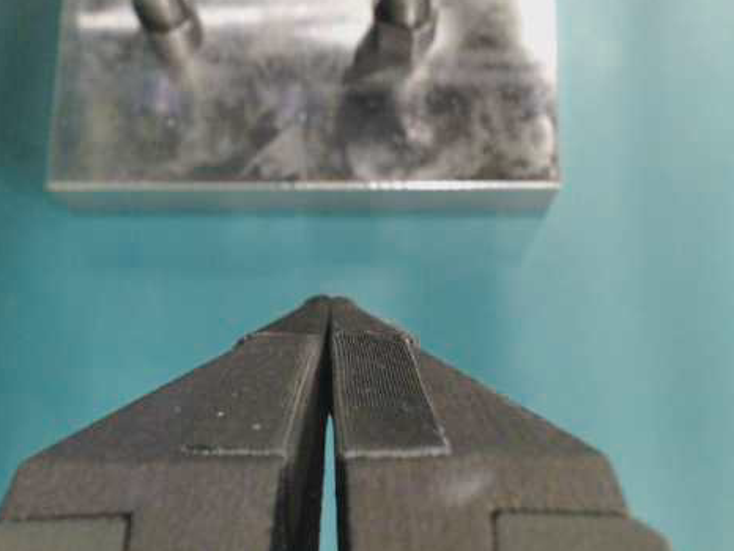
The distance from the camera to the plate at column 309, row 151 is 0.296m.
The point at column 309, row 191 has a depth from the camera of 0.297m.
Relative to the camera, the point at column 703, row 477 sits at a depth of 0.292m.
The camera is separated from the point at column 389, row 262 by 0.311m.
